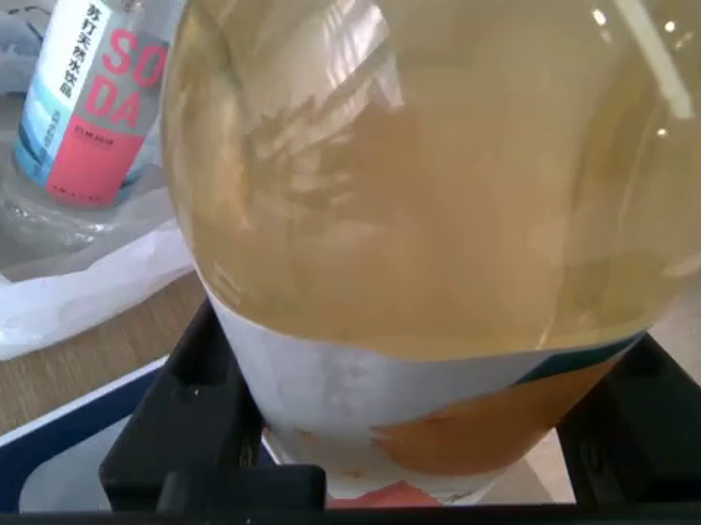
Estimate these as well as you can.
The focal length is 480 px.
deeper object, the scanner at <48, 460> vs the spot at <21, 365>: the spot at <21, 365>
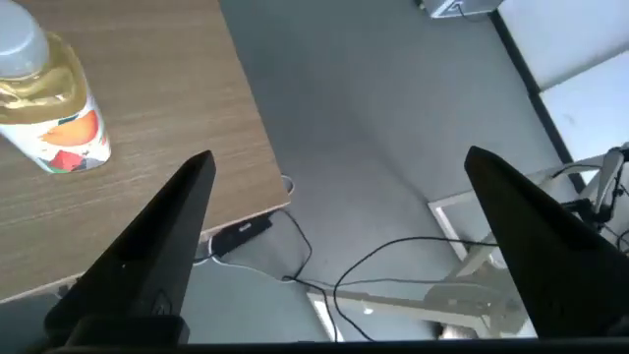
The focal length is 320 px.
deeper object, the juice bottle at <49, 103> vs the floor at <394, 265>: the floor
